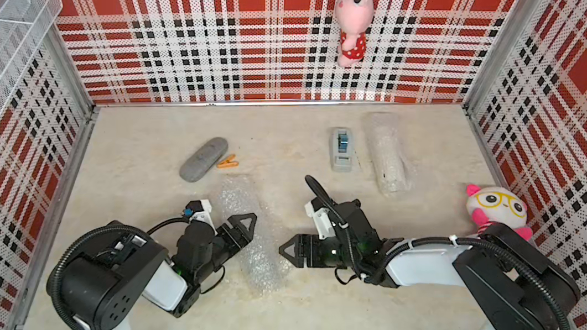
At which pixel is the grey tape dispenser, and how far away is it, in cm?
(342, 139), 108.1 cm
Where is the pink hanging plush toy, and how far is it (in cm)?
(352, 13), 92.4 cm
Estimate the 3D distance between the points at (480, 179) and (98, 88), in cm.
111.3
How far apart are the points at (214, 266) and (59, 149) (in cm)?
61.6
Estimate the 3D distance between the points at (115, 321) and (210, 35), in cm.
79.5
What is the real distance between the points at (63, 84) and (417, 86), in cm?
104.6
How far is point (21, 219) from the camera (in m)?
0.954
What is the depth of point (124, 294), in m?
0.488
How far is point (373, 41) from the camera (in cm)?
112.9
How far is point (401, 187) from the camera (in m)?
0.997
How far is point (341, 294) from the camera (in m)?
0.876
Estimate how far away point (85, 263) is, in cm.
51.4
